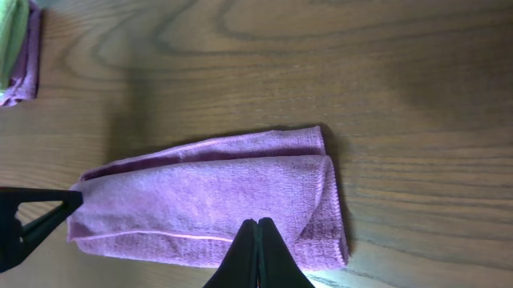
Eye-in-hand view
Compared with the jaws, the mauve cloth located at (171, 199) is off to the left.
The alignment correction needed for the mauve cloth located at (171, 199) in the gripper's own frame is 3.2 inches to the left and 3.3 inches down.
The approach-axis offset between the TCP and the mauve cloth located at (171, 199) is 5.2 inches.
